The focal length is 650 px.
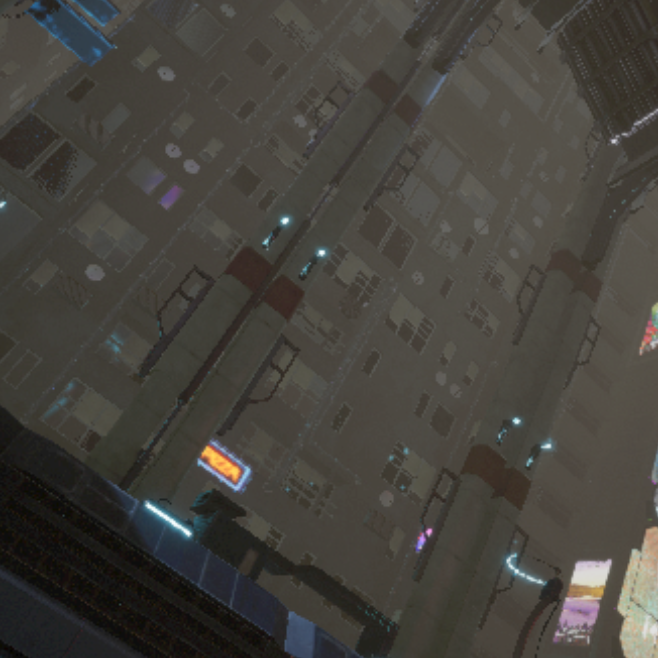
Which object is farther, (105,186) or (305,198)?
(105,186)

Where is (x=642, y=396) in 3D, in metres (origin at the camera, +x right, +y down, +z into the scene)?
(16.83, 3.87, 36.50)

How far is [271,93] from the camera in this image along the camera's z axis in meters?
29.1

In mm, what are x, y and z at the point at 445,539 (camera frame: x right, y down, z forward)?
(3218, 6004, 18037)

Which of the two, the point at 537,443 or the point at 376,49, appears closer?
the point at 537,443

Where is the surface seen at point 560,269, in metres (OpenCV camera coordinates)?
(8.13, -1.98, 24.31)

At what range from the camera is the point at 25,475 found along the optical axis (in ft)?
31.8

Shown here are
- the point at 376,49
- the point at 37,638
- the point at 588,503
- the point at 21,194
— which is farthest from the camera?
the point at 376,49

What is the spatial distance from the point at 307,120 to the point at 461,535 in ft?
65.2

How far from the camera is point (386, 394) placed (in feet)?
89.5

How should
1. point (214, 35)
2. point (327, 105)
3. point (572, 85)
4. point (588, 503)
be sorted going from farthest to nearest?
point (572, 85)
point (588, 503)
point (327, 105)
point (214, 35)

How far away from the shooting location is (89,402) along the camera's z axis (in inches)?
824

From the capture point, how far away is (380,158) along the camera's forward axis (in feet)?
70.7

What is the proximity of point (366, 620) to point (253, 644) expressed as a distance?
6060mm

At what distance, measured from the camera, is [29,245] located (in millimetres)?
20705

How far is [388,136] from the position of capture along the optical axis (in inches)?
870

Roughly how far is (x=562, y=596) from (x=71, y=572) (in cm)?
2767

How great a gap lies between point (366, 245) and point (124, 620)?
22.0 meters

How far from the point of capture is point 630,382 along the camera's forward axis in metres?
38.1

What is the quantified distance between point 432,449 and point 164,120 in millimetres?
17171

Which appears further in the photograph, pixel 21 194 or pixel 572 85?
pixel 572 85

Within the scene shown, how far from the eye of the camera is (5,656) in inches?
328

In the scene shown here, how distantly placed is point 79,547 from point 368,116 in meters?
16.7
